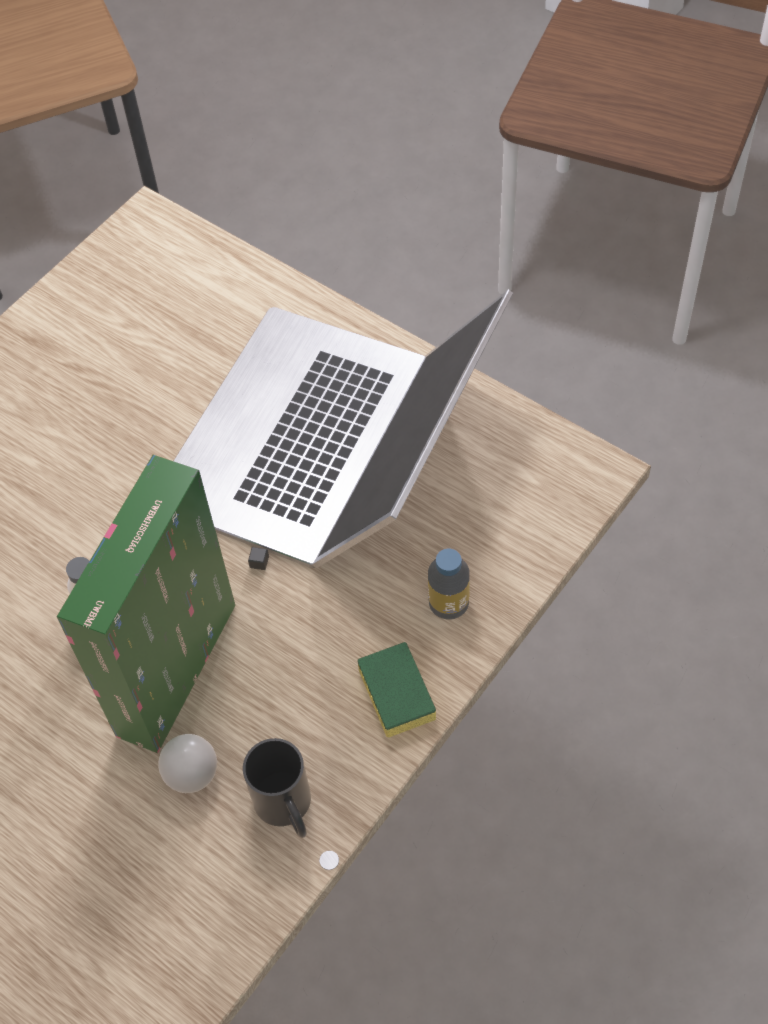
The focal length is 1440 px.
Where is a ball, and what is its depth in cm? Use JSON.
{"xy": [187, 763], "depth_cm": 162.1}
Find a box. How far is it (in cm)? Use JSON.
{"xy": [150, 603], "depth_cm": 152.8}
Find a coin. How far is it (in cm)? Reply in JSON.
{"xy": [329, 860], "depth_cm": 161.8}
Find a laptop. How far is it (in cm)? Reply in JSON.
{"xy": [325, 431], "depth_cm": 191.9}
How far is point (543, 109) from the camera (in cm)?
268.5
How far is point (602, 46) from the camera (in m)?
2.77
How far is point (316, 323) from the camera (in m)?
2.02
